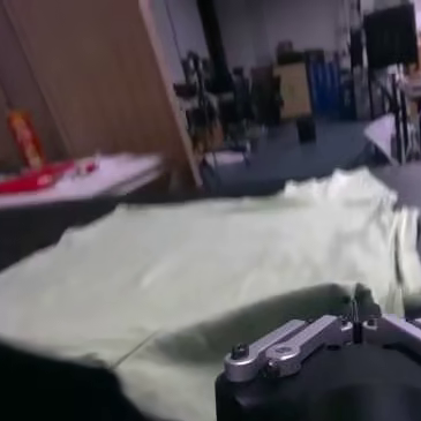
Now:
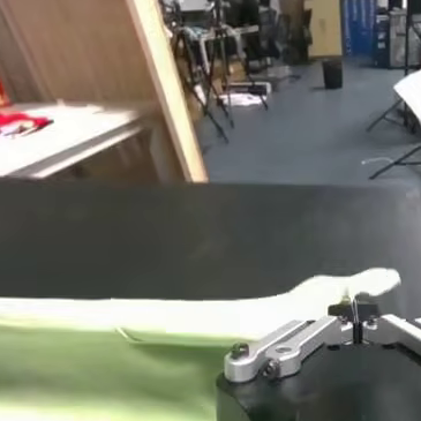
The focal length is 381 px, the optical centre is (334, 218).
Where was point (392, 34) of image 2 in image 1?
[356, 90]
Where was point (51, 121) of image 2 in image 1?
[98, 166]
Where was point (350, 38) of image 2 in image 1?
[317, 99]
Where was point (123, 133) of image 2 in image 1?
[151, 175]
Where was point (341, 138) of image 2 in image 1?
hidden
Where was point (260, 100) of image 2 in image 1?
[242, 157]
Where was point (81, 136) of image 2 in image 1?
[125, 175]
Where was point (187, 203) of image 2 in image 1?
[238, 190]
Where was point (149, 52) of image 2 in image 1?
[175, 107]
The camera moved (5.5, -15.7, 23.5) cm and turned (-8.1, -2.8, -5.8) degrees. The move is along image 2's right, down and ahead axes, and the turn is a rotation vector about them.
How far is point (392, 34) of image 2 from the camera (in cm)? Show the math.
Same point in image 1: (356, 90)
Lens distortion: small
Without the rotation = (356, 90) rotated by (8.1, 2.8, 5.8) degrees = (393, 30)
Shift in y = 30 − 34 = -4 px, too small to triangulate
Estimated depth ≈ 573.9 cm
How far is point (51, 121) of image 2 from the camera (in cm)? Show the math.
Same point in image 1: (98, 166)
Lens distortion: small
Without the rotation = (98, 166) rotated by (8.1, 2.8, 5.8) degrees = (125, 89)
Shift in x = 125 − 51 = 74 px
Pixels from centre = 125 − 334 = -209 px
Depth = (focal length × move right − pixels from centre × move ahead) / shift = (381 × 5.5 − (-209) × 23.5) / 74 = (2095.5 − (-4911.5)) / 74 = 7007 / 74 = 94.7 cm
